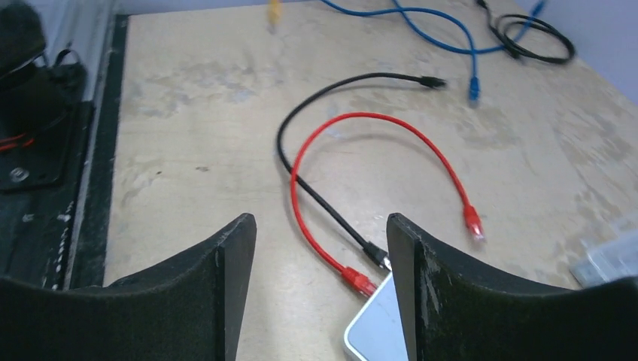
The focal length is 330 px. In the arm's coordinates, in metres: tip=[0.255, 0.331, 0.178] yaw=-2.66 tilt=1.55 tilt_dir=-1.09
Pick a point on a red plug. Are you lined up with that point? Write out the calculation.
Red plug: pixel (353, 276)
Spot straight below the gripper: (310, 345)
Gap right in the image ≈ 0.036 m
Gap up in the image ≈ 0.052 m
Image right, in the arm's axes = (cos(yaw), sin(yaw)) = (cos(-2.66), sin(-2.66)) = (-0.886, -0.463)
Image up, in the arm's axes = (-sin(yaw), cos(yaw)) = (0.463, -0.886)
Move = gap right × image right + gap up × image up = 0.036 × (-0.886, -0.463) + 0.052 × (0.463, -0.886) = (-0.008, -0.063) m
Goal = tip + move = (0.255, 0.331) + (-0.008, -0.063) = (0.247, 0.268) m
Distance to move = √((-0.008)² + (-0.063)²) = 0.064 m
Lined up (within 0.02 m)? 0.064 ≥ 0.02, so no
